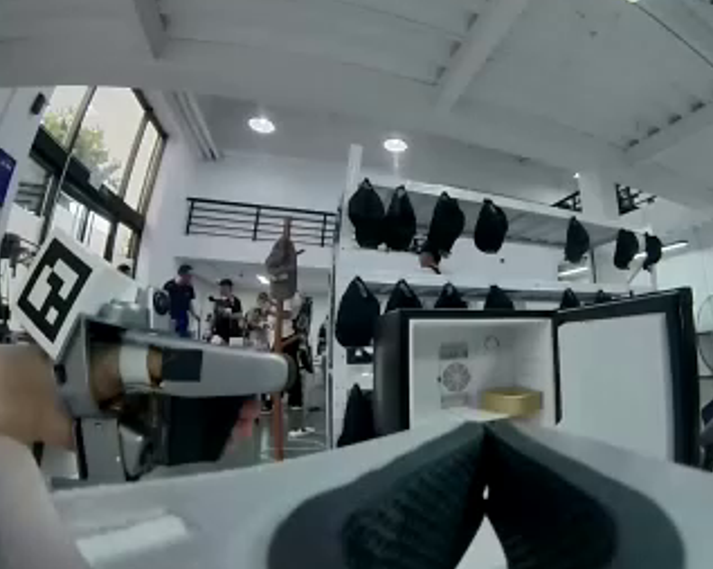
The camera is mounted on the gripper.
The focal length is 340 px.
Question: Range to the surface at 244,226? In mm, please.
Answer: Roughly 6688 mm.

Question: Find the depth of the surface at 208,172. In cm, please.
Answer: Roughly 664.6 cm.

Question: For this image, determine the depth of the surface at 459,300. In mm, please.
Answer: Roughly 1418 mm.

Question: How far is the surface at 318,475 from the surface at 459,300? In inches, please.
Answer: Roughly 55.7 in.

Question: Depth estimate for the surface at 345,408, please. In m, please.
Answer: Roughly 1.300 m.

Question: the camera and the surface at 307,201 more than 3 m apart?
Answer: Yes.

